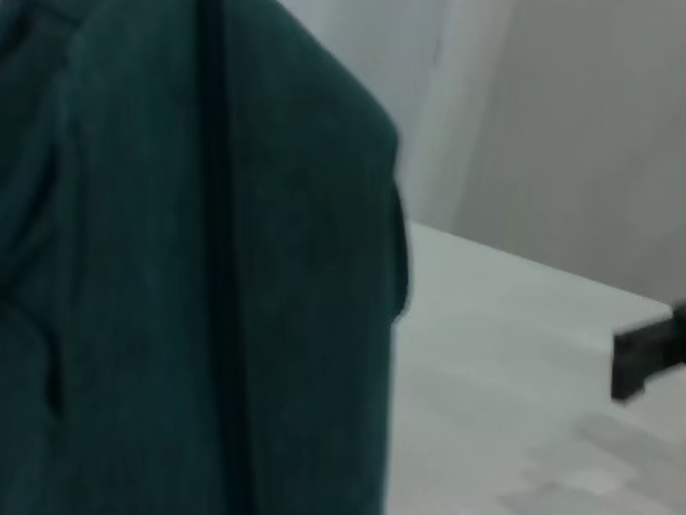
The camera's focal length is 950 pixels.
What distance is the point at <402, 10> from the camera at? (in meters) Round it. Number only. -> 1.14
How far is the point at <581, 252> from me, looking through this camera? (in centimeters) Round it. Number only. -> 155
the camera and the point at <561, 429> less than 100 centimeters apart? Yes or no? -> yes
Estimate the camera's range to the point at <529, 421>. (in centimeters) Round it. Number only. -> 50
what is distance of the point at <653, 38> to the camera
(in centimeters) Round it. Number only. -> 145
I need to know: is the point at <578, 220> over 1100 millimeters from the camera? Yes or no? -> yes
